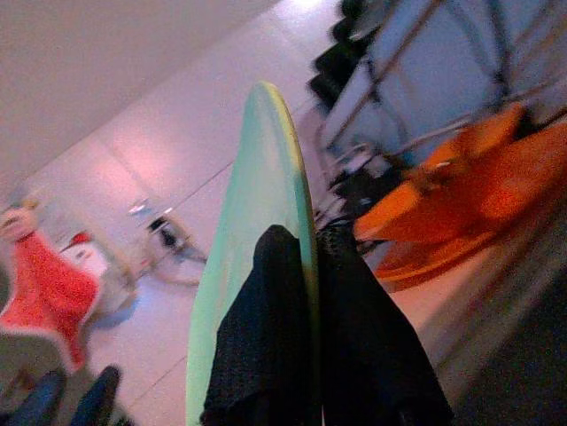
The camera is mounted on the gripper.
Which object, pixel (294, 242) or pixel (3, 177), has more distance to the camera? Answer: Pixel (3, 177).
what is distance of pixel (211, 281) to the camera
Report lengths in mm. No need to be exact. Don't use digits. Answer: Two hundred twenty-eight millimetres.
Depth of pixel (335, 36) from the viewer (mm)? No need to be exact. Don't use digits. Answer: Seven hundred thirty-one millimetres.
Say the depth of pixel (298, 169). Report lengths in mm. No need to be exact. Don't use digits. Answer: Eighty-five millimetres.
